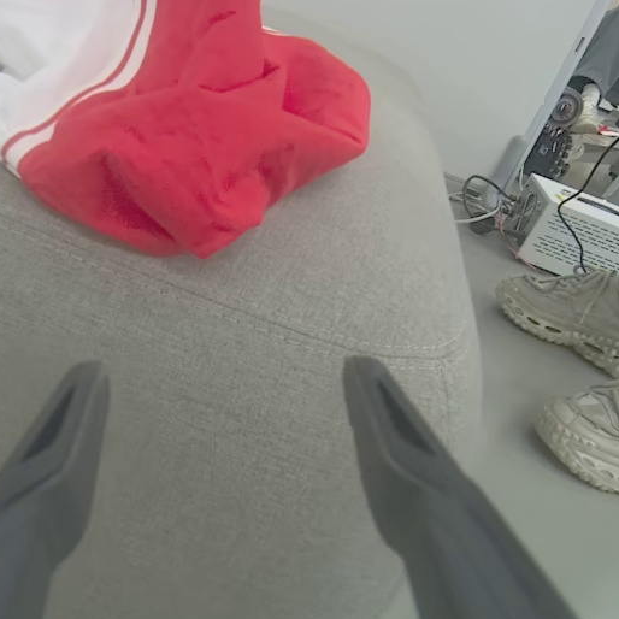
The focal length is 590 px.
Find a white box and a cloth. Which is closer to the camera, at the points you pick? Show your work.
White box: at (602, 220), depth ≈ 125.9 cm
Cloth: at (164, 112), depth ≈ 22.9 cm
Compare the depths: 22.9 < 125.9
Closer to the camera: cloth
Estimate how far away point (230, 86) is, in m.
0.26
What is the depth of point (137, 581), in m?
0.28
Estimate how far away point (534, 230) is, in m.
1.32
